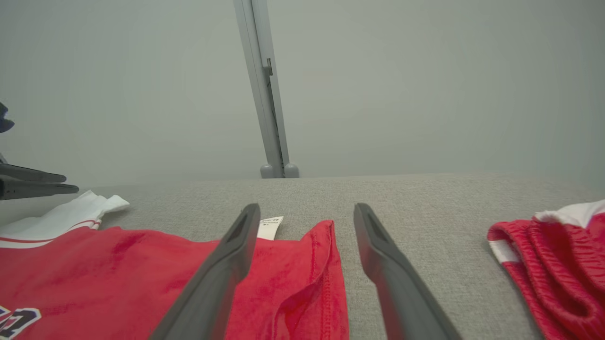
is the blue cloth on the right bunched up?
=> it's bunched up, but it's red and white, not blue
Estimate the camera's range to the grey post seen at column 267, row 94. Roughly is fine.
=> Around 57 centimetres
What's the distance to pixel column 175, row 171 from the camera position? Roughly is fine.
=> Around 71 centimetres
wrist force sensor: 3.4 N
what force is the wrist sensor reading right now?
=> the wrist force sensor reads 3.4 N.
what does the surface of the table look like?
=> it's grey with a fine speckled texture.
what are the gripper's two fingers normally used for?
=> grasping and holding things
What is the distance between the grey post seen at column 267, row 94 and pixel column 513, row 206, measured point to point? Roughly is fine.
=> Around 52 centimetres
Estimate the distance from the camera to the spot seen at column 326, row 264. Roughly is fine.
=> Around 16 centimetres
